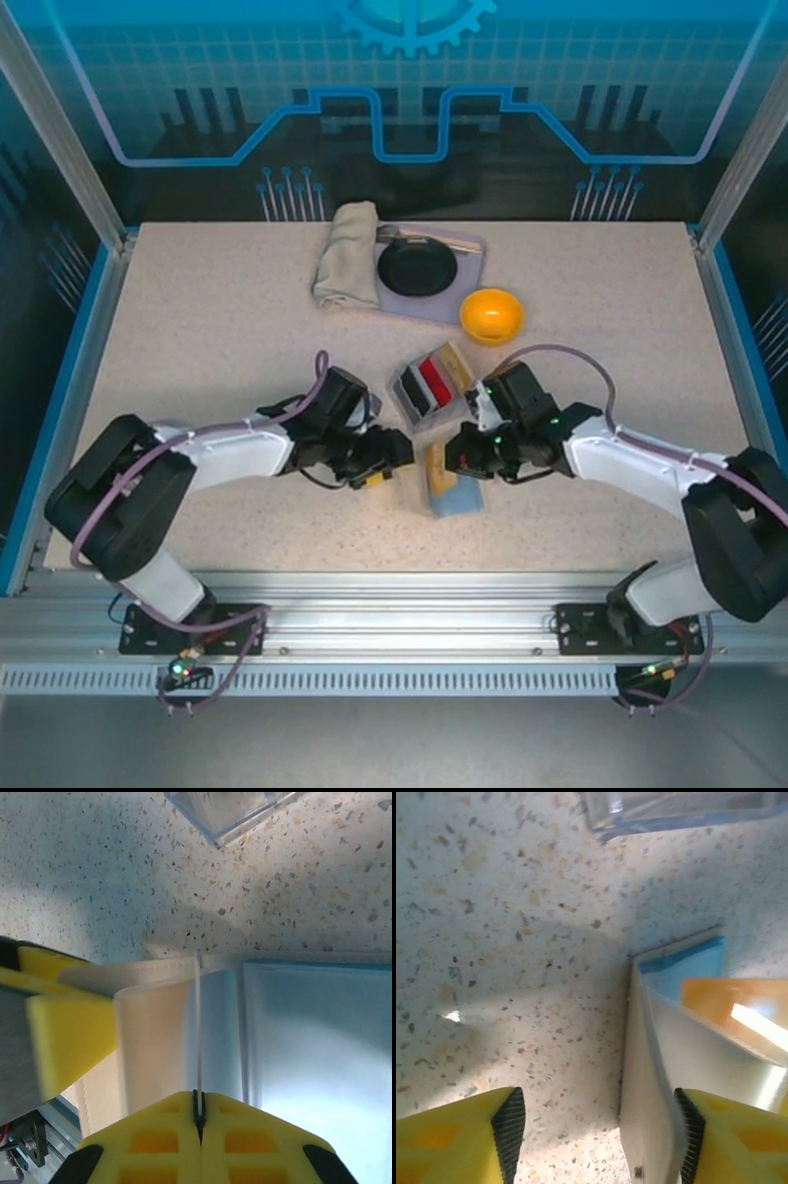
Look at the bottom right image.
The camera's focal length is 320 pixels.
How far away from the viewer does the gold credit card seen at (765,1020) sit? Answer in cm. 10.5 centimetres.
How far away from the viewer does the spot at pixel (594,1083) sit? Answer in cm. 14.7 centimetres.
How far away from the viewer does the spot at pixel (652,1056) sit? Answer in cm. 10.0 centimetres.
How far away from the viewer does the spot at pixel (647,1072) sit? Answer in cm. 10.6 centimetres.
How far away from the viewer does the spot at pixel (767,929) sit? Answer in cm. 22.1 centimetres.
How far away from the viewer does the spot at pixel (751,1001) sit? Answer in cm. 10.3 centimetres.
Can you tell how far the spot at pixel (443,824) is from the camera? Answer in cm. 7.2 centimetres.
